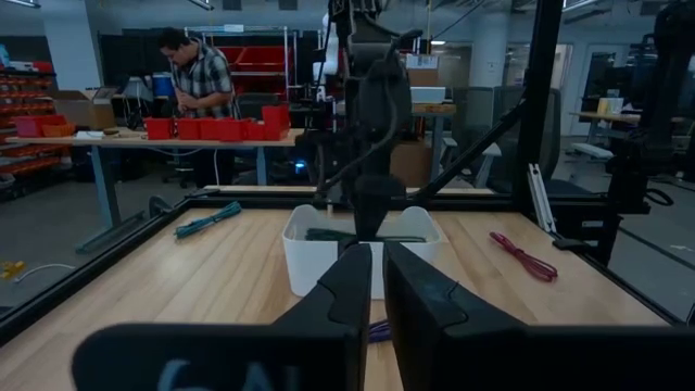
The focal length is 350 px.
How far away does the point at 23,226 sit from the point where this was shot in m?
The camera sees the point at 23,226 at a depth of 2.79m.
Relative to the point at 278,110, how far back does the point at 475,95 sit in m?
Compared with the point at 278,110, the point at 475,95 is farther from the lens by 0.66m.
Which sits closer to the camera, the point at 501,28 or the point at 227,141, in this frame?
In the comparison between the point at 501,28 and the point at 227,141, the closer to the camera is the point at 227,141.
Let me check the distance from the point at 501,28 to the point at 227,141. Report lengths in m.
As the crow flies, the point at 501,28 to the point at 227,141 is 4.14m.
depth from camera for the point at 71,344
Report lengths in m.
Looking through the camera, the point at 71,344 is about 0.35m away.
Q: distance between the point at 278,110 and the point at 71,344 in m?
In the real scene, the point at 278,110 and the point at 71,344 are separated by 1.90m, point to point.
